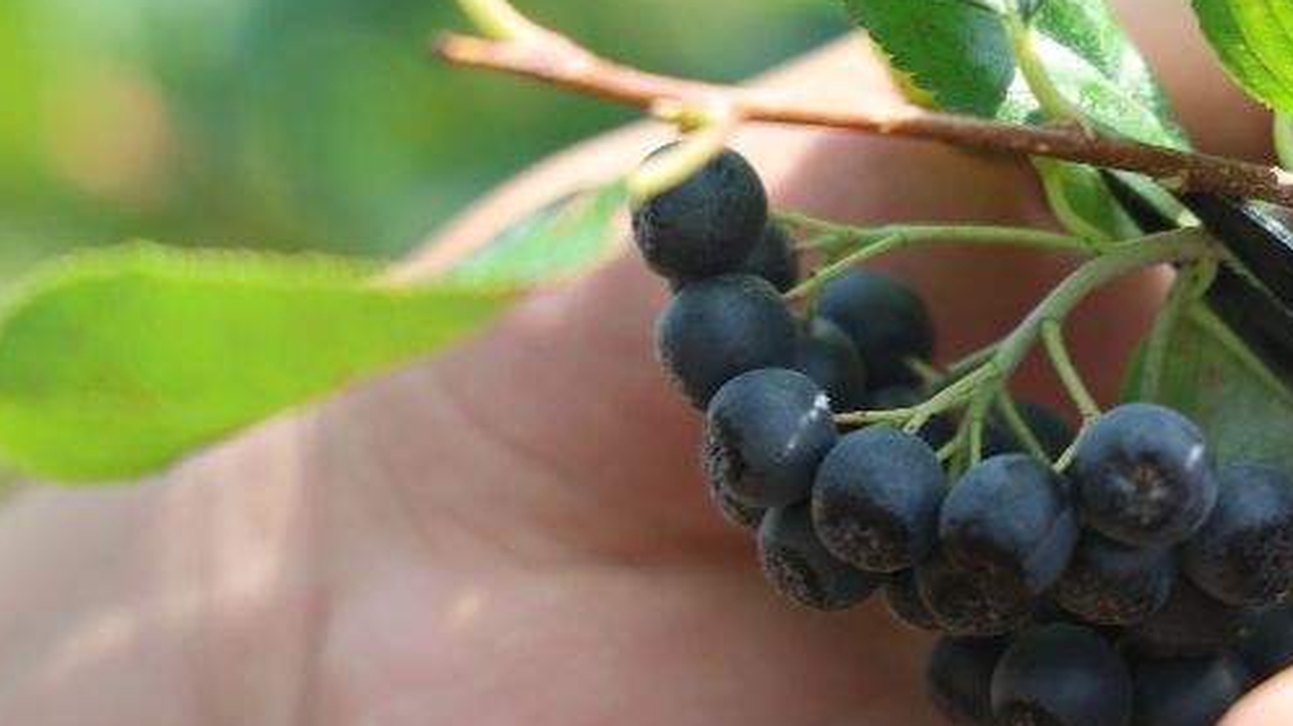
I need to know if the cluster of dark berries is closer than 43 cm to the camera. yes
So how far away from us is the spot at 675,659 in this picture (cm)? 46.8
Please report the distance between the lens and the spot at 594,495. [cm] 47.5
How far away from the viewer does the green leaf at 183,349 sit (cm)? 29.9
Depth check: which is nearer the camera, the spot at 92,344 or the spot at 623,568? spot at 92,344
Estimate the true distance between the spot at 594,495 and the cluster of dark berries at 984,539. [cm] 14.8
